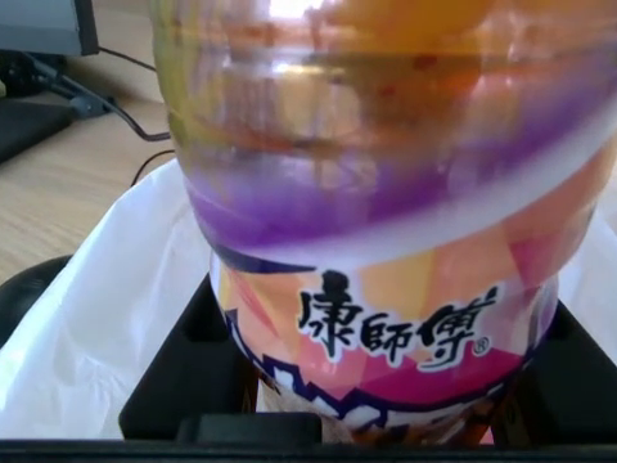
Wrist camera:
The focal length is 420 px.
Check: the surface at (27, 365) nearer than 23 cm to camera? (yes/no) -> yes
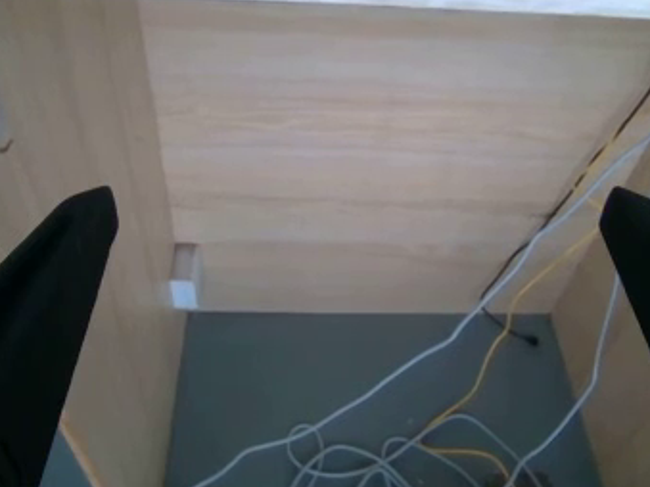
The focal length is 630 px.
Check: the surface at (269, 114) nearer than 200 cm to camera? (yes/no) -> yes
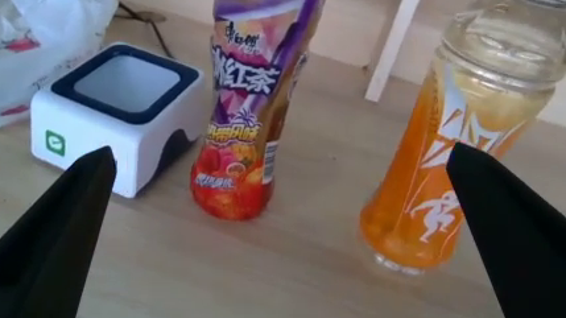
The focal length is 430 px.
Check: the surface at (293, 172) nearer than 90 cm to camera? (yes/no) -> yes
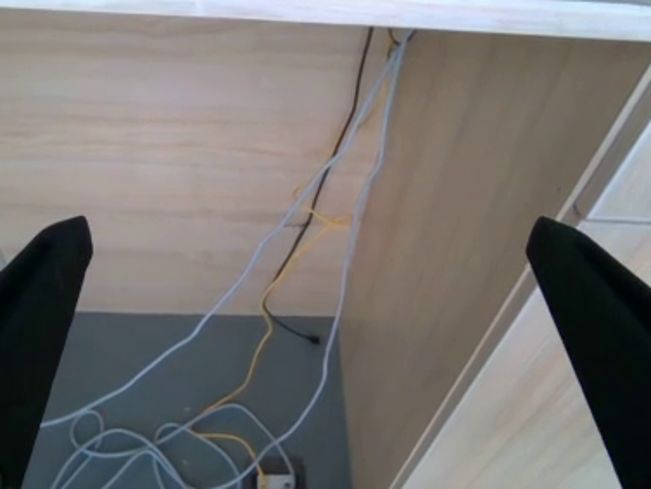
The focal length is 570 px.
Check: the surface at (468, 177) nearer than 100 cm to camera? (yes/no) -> yes
